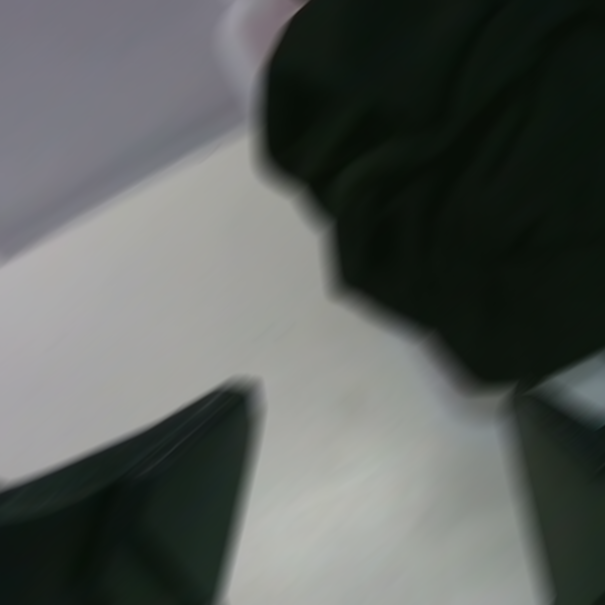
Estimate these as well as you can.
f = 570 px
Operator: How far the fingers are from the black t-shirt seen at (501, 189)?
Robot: approximately 17.3 cm
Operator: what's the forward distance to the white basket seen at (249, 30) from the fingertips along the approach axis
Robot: approximately 31.1 cm
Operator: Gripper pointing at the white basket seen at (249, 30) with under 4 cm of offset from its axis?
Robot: no
